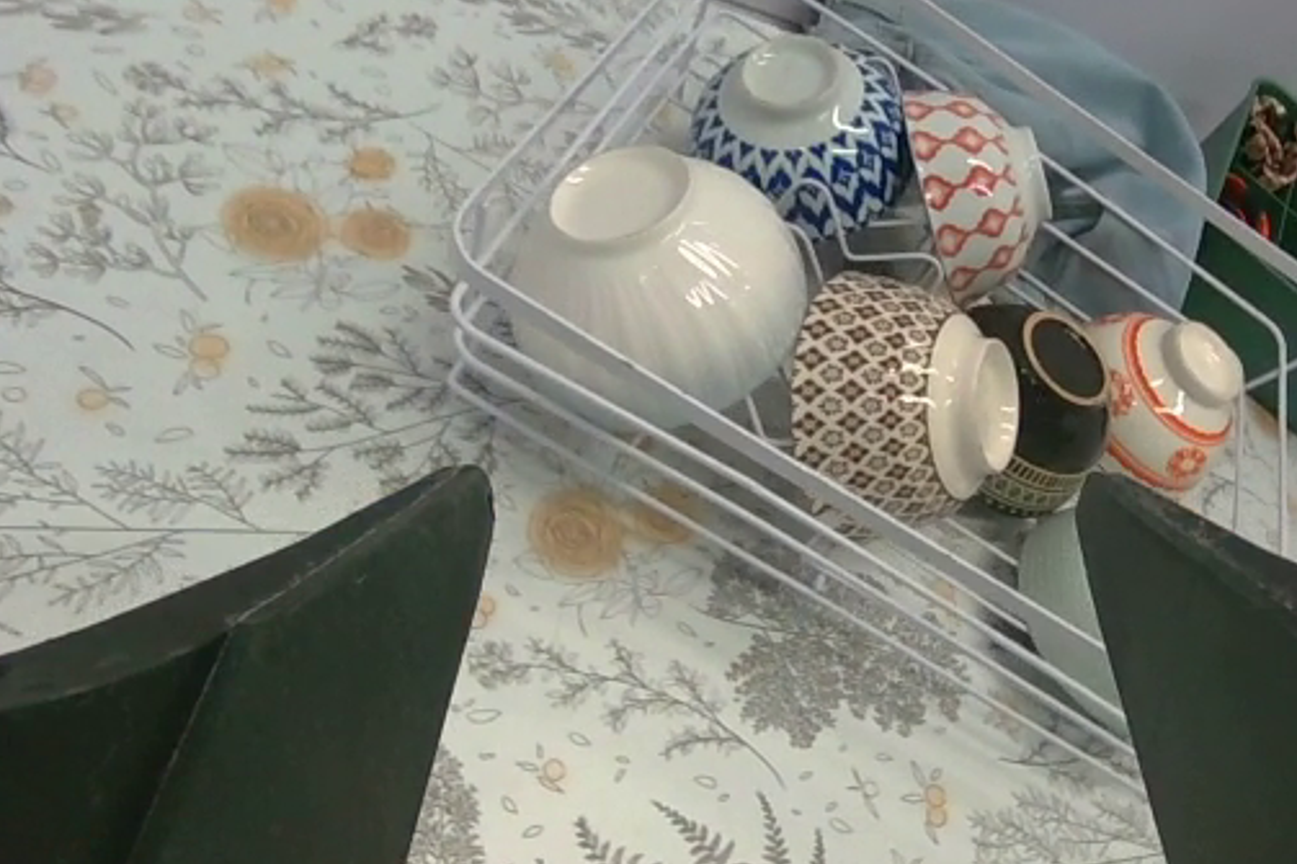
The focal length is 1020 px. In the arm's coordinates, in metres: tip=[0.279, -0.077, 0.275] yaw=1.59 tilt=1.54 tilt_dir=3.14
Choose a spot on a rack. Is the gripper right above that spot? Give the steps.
Rack: pixel (787, 519)
Going straight down, the gripper lands at: (426, 847)
Gap right in the image ≈ 0.128 m
Gap up in the image ≈ 0.152 m
Image right, in the arm's axes = (cos(yaw), sin(yaw)) = (cos(1.59), sin(1.59)) = (-0.019, 1.000)
Image up, in the arm's axes = (-sin(yaw), cos(yaw)) = (-1.000, -0.019)
Move = gap right · image right + gap up · image up = 0.128 · (-0.019, 1.000) + 0.152 · (-1.000, -0.019) = (-0.154, 0.125) m
Target = tip + move = (0.279, -0.077) + (-0.154, 0.125) = (0.125, 0.048) m
Distance to move = √((-0.154)² + 0.125²) = 0.198 m
Lined up (within 0.02 m)? 0.198 ≥ 0.02, so no
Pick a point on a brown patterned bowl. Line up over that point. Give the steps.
Brown patterned bowl: pixel (901, 390)
Going straight down, the gripper lands at: (426, 847)
Gap right in the image ≈ 0.117 m
Gap up in the image ≈ 0.148 m
Image right, in the arm's axes = (cos(yaw), sin(yaw)) = (cos(1.59), sin(1.59)) = (-0.019, 1.000)
Image up, in the arm's axes = (-sin(yaw), cos(yaw)) = (-1.000, -0.019)
Move = gap right · image right + gap up · image up = 0.117 · (-0.019, 1.000) + 0.148 · (-1.000, -0.019) = (-0.150, 0.114) m
Target = tip + move = (0.279, -0.077) + (-0.150, 0.114) = (0.129, 0.037) m
Distance to move = √((-0.150)² + 0.114²) = 0.188 m
Lined up before moving (within 0.02 m)? 0.188 ≥ 0.02, so no
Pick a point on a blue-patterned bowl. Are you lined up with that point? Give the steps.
Blue-patterned bowl: pixel (803, 112)
Going straight down, the gripper lands at: (426, 847)
Gap right in the image ≈ 0.080 m
Gap up in the image ≈ 0.295 m
Image right, in the arm's axes = (cos(yaw), sin(yaw)) = (cos(1.59), sin(1.59)) = (-0.019, 1.000)
Image up, in the arm's axes = (-sin(yaw), cos(yaw)) = (-1.000, -0.019)
Move = gap right · image right + gap up · image up = 0.080 · (-0.019, 1.000) + 0.295 · (-1.000, -0.019) = (-0.297, 0.074) m
Target = tip + move = (0.279, -0.077) + (-0.297, 0.074) = (-0.018, -0.003) m
Distance to move = √((-0.297)² + 0.074²) = 0.306 m
Lined up (within 0.02 m)? 0.306 ≥ 0.02, so no
